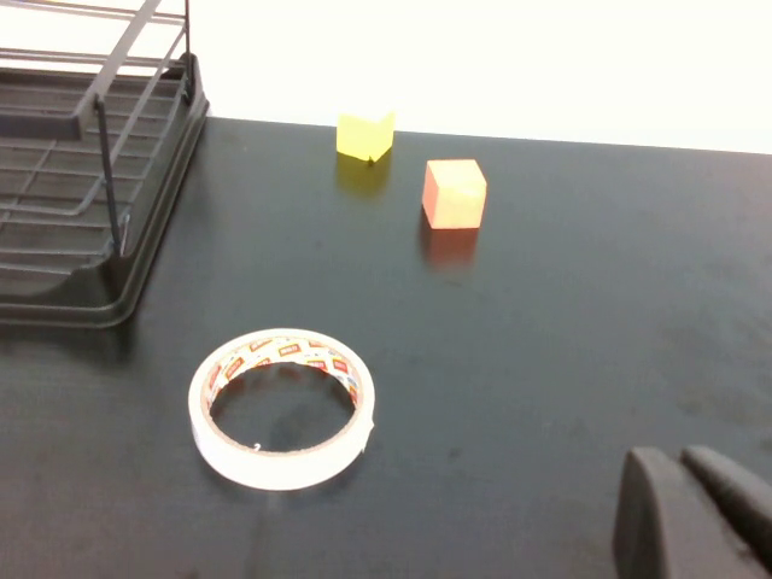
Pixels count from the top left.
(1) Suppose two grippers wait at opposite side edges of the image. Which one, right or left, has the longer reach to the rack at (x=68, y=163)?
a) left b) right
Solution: b) right
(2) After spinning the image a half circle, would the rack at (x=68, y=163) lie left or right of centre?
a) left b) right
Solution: b) right
